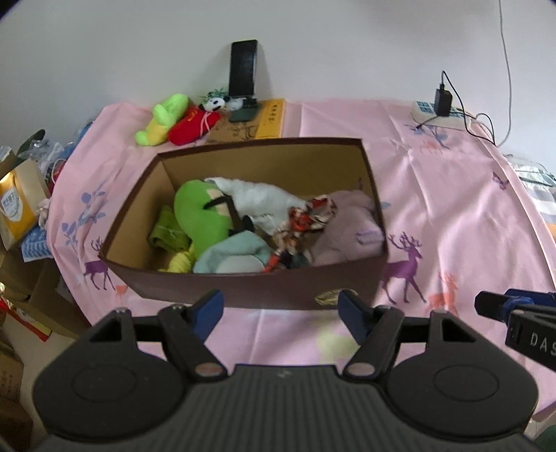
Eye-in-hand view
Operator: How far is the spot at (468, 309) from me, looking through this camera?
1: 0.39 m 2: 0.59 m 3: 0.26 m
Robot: 3
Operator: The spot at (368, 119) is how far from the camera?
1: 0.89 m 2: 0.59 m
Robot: 2
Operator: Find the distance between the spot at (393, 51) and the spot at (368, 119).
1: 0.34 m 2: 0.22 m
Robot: 2
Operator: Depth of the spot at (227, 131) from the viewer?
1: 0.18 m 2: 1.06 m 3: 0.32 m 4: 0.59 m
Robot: 4
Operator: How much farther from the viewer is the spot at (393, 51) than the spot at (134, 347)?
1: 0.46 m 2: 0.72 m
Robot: 1
